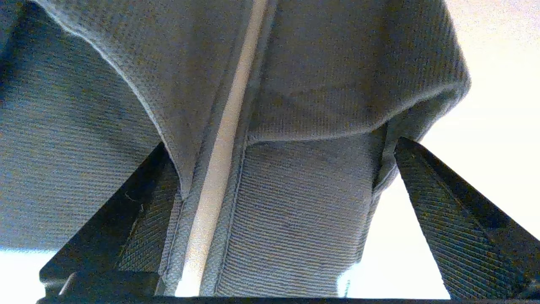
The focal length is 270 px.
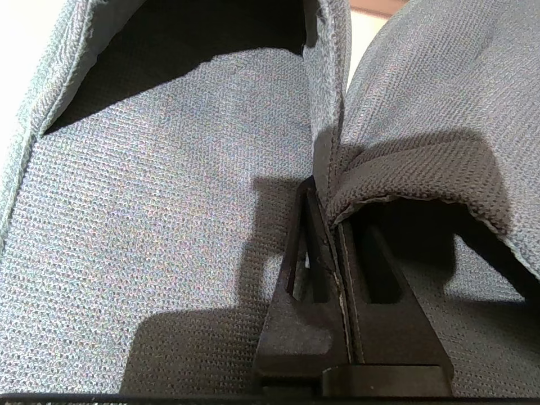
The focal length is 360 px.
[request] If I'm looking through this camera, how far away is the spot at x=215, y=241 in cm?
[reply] 10.1
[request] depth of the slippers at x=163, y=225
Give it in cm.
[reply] 10.0
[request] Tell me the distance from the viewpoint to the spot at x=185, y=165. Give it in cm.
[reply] 10.8
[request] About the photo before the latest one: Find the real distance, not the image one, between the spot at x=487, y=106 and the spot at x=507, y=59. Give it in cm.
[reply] 3.8
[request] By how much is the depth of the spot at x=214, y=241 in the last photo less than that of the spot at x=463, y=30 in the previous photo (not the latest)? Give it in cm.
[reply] 8.7
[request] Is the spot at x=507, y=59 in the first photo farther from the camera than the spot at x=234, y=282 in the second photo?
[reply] yes
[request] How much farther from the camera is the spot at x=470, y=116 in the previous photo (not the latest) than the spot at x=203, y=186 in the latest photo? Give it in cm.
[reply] 8.9
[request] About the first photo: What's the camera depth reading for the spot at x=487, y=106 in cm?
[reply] 19.8
